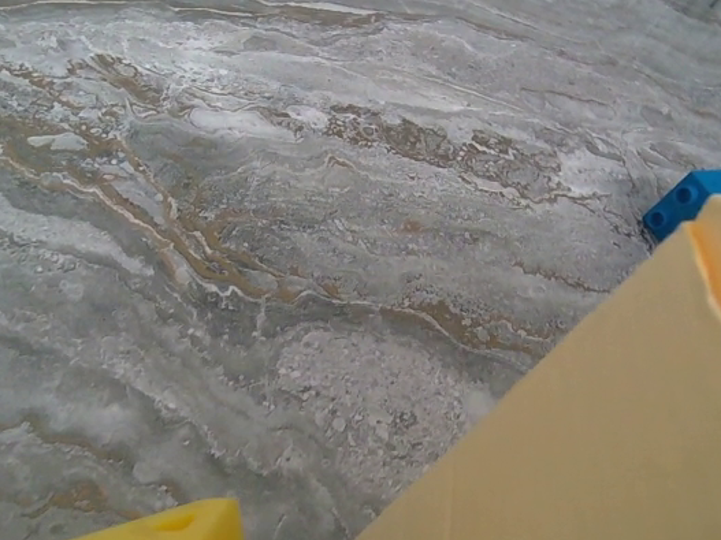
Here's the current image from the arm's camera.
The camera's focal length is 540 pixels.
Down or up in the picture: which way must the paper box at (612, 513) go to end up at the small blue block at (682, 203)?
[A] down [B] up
[B] up
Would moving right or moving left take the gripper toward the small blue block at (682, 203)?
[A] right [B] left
[A] right
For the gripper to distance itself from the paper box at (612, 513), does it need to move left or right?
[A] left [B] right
[A] left
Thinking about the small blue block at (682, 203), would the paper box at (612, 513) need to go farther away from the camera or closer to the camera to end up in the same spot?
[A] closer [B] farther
[B] farther
